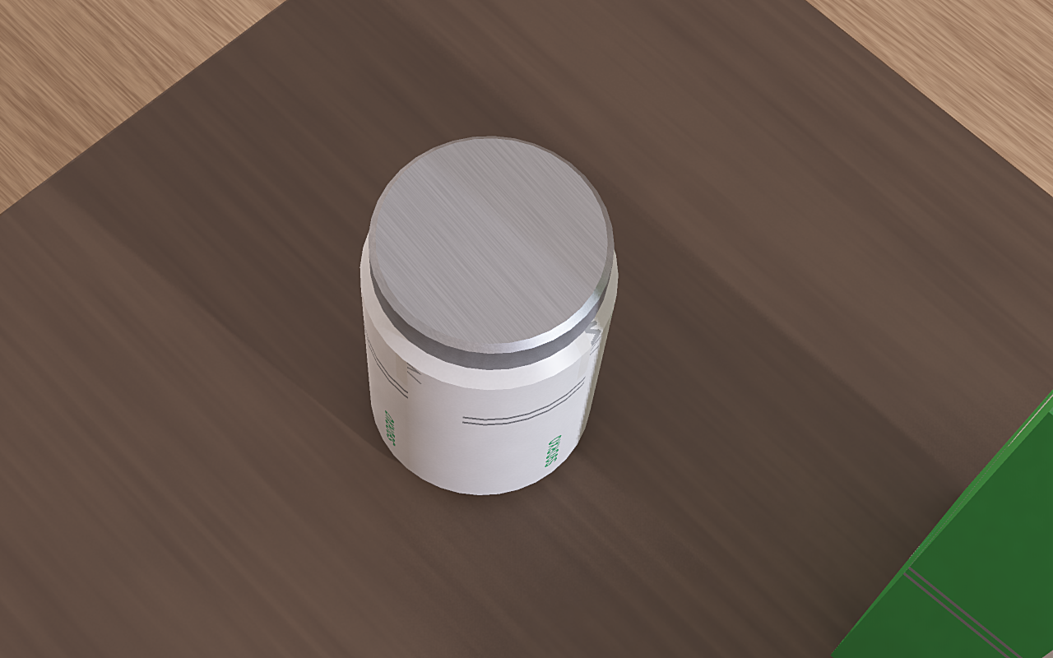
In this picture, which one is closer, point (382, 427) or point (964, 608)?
point (964, 608)

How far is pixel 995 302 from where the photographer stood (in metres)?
0.582

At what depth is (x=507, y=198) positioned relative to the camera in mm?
459

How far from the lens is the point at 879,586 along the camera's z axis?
0.535 meters

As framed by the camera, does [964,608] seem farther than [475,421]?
No

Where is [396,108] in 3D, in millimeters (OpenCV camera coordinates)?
(-48, -81, 603)

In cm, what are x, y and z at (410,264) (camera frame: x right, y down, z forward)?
(-3.2, -1.8, 44.9)

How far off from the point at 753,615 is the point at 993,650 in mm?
106

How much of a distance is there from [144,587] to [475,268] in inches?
6.42

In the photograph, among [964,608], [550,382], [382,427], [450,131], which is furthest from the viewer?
[450,131]

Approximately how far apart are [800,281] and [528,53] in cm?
13.3

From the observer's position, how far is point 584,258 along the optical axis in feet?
1.484

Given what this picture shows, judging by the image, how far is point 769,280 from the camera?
0.581 m

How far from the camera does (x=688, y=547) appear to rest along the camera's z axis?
53.8 cm

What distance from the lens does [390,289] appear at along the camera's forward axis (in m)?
0.445

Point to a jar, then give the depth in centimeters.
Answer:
(486, 312), 44.4 centimeters

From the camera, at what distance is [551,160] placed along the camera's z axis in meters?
0.465

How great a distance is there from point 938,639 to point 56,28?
1377 mm
